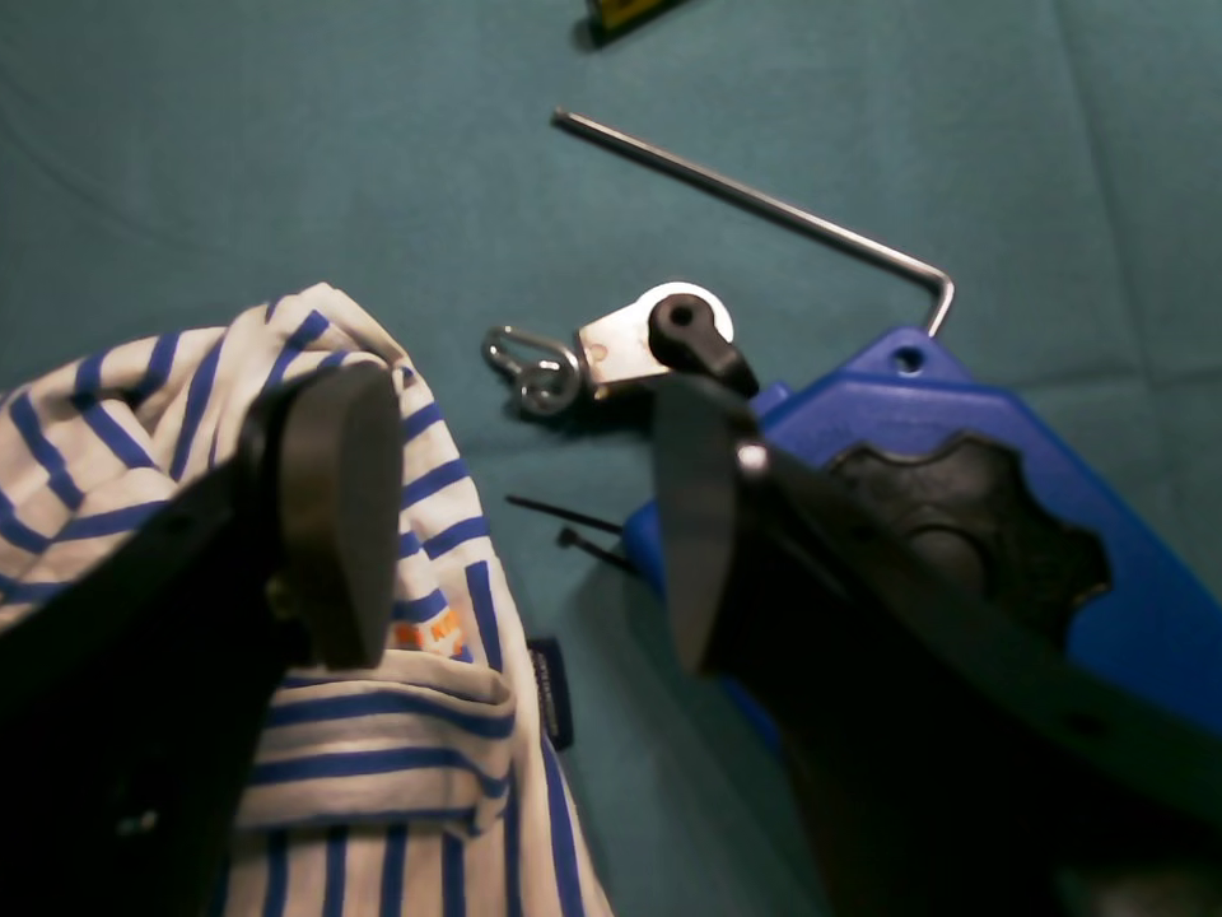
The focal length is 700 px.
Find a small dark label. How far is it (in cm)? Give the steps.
Position in the image: (549, 689)
Edges: (542, 637), (565, 748)
Apparent span = sqrt((565 - 542)^2 + (748 - 637)^2) = 113 px
True span: about 3.2 cm
Depth = focal length * true span / apparent span = 700 * 3.2 / 113 = 19.8 cm
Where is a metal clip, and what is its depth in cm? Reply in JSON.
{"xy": [597, 352], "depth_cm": 20.2}
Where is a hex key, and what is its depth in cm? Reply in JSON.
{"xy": [793, 217], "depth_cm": 22.0}
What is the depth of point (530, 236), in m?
0.229
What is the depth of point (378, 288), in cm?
23.1
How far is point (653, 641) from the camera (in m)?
0.204
